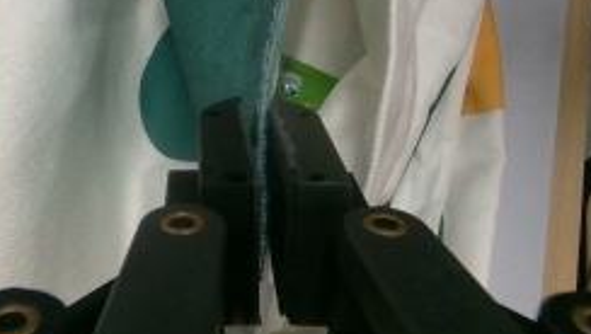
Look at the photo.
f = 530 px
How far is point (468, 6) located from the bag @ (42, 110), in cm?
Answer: 16.9
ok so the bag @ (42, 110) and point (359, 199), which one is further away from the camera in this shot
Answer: bag @ (42, 110)
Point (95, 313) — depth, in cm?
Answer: 6.7
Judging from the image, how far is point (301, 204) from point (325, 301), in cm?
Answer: 1.7
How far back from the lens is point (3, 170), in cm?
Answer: 14.7
